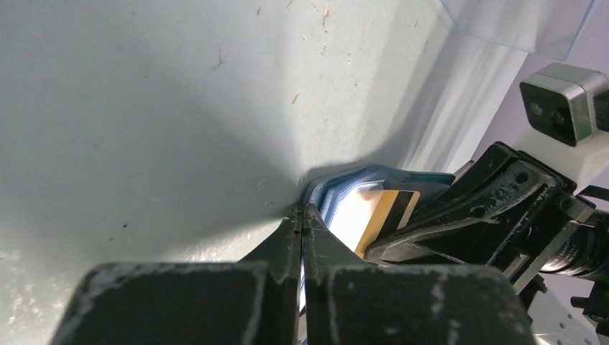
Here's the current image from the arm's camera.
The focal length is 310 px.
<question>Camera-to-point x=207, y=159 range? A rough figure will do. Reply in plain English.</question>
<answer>Point x=207, y=159 sits 0.09 meters from the camera.</answer>
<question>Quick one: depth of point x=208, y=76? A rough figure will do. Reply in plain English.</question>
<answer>From the lens, point x=208, y=76 is about 0.08 meters away.</answer>
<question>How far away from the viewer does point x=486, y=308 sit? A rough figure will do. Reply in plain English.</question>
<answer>The camera sees point x=486, y=308 at a depth of 0.03 meters.</answer>
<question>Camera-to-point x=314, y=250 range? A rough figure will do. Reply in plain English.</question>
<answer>The camera sees point x=314, y=250 at a depth of 0.09 meters.</answer>
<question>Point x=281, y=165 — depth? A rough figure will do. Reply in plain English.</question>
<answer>From the lens, point x=281, y=165 is about 0.12 meters away.</answer>
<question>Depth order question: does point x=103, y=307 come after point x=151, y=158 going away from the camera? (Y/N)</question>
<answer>N</answer>
